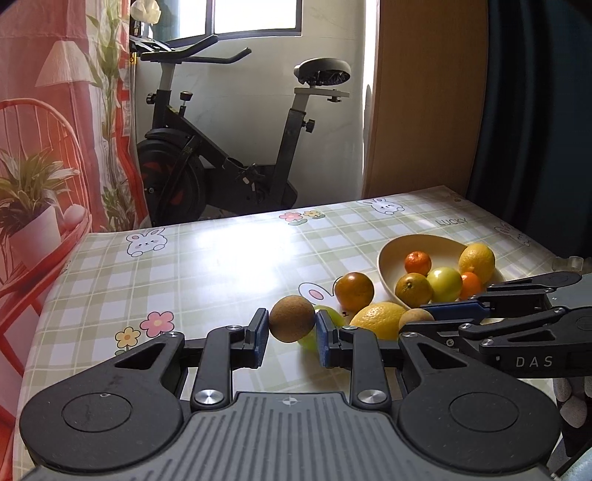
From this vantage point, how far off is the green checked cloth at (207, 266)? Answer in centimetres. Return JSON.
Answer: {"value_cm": 36.4}
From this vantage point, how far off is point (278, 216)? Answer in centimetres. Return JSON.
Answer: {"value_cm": 49.3}
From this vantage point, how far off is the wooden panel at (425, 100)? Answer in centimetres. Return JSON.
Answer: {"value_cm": 57.0}
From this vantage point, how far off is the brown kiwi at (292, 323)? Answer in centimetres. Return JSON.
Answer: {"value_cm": 13.9}
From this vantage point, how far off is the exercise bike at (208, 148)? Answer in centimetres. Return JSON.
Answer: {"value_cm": 103.7}
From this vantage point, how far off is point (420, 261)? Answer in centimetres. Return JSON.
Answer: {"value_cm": 32.6}
